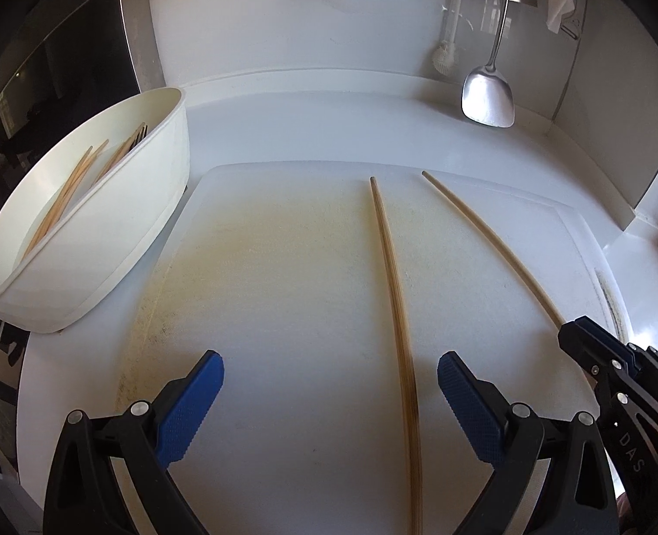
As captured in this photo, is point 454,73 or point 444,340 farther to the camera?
point 454,73

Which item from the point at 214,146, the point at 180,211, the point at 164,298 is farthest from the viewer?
the point at 214,146

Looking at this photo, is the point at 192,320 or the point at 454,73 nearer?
the point at 192,320

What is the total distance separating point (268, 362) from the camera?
11.6 centimetres

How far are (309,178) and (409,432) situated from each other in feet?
0.58

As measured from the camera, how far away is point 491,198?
192 mm

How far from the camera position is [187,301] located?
13.4 centimetres

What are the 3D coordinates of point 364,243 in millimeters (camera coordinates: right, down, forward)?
(21, -15, 158)

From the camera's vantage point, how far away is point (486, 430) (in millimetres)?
60

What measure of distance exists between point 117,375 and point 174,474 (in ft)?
0.23

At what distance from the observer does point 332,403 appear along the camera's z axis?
0.345 ft

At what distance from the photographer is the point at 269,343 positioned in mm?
122

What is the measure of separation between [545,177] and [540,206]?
4.46 inches

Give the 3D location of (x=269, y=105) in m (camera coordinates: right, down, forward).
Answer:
(-0.084, -0.229, 0.320)

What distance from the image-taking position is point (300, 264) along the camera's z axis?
149mm

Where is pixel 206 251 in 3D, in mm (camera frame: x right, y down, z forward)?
(-77, -10, 155)

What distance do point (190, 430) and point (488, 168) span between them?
0.32 metres

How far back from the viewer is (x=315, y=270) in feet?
0.48

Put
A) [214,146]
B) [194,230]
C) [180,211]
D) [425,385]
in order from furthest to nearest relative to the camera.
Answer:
1. [214,146]
2. [180,211]
3. [194,230]
4. [425,385]

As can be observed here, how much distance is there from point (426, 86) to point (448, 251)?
35.6 centimetres

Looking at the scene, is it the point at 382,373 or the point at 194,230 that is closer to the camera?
the point at 382,373

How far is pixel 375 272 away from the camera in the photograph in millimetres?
146

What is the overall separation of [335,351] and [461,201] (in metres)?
0.15
